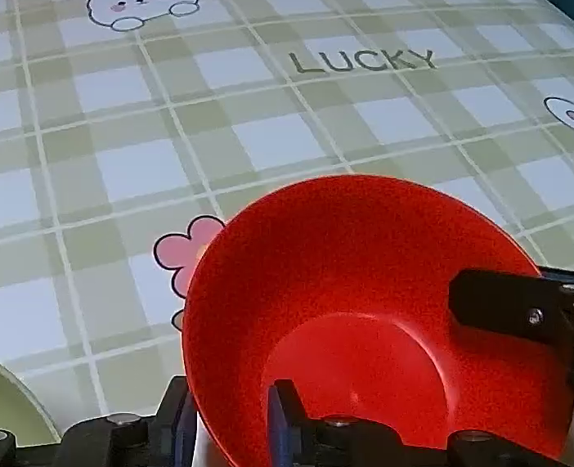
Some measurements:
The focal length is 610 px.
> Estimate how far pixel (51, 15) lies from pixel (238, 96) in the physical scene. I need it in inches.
5.6
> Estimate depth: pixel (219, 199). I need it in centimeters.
26.4
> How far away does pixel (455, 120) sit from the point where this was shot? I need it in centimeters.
32.4
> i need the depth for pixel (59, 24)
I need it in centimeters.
33.9
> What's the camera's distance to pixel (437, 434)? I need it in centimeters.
19.3
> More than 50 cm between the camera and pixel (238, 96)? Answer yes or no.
No.
